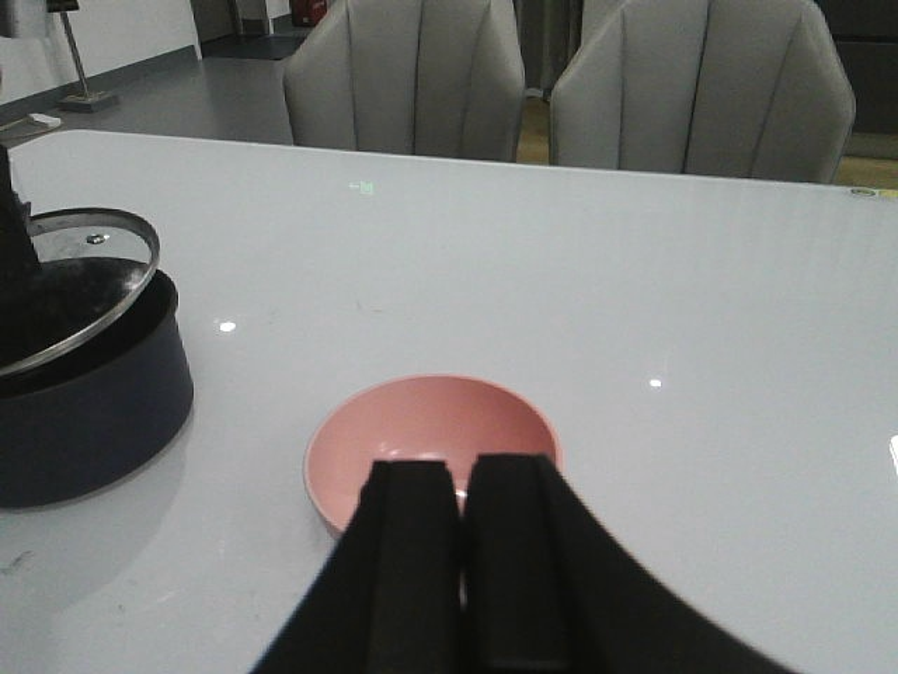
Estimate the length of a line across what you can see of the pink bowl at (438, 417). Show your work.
True size: about 13.2 cm
Edge pixels: (305, 470), (540, 415)
Apparent size = sqrt((540 - 305)^2 + (470 - 415)^2) = 241 px
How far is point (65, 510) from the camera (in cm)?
41.4
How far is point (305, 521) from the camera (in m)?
0.403
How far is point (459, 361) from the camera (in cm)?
53.3
